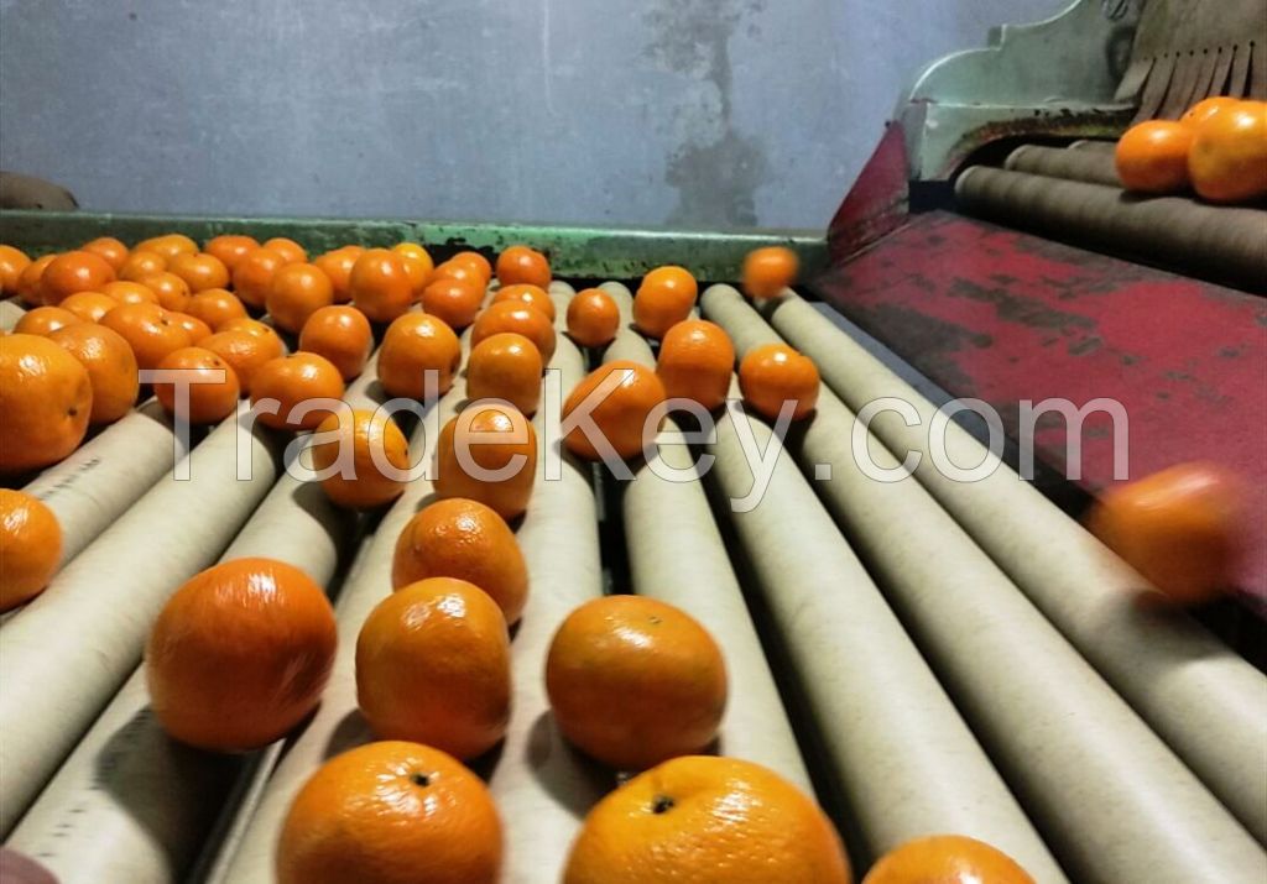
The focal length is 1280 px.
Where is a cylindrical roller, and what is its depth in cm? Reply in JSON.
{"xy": [863, 671], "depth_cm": 52.3}
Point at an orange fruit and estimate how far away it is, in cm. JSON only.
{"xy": [240, 655], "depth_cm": 45.0}
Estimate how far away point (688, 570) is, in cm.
59.5
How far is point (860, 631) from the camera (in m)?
0.548
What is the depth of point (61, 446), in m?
0.667
